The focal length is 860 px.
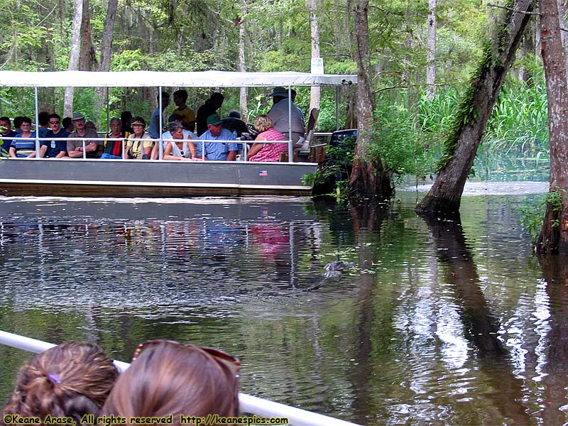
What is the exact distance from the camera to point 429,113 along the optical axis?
30.2 metres

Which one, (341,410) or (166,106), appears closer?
(341,410)

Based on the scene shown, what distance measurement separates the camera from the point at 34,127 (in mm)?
20000

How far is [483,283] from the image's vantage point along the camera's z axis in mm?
8961

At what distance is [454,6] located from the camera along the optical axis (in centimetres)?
3859

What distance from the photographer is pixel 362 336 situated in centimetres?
693

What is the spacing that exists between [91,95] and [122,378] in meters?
27.4

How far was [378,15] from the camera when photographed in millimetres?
17719

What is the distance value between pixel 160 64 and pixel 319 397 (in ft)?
107

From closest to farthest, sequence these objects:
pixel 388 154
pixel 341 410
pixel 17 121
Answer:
pixel 341 410 → pixel 388 154 → pixel 17 121

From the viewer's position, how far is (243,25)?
3412 centimetres

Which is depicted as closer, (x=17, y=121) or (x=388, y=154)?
(x=388, y=154)

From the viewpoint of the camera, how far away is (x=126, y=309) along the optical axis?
7945 mm

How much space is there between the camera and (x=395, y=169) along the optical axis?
16.5 m

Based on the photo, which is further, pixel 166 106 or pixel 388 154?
pixel 166 106

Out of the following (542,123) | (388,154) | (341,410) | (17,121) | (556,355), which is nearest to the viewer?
(341,410)

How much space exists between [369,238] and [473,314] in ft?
14.9

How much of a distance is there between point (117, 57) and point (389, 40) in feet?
72.7

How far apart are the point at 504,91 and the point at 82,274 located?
768 centimetres

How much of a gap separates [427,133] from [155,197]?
5.92 m

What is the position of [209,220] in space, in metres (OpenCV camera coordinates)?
(-1.23, 0.12, 14.16)

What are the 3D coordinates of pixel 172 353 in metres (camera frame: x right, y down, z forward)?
(-0.22, 0.28, 1.72)

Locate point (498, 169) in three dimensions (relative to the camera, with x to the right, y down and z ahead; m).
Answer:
(5.71, -1.16, 22.91)
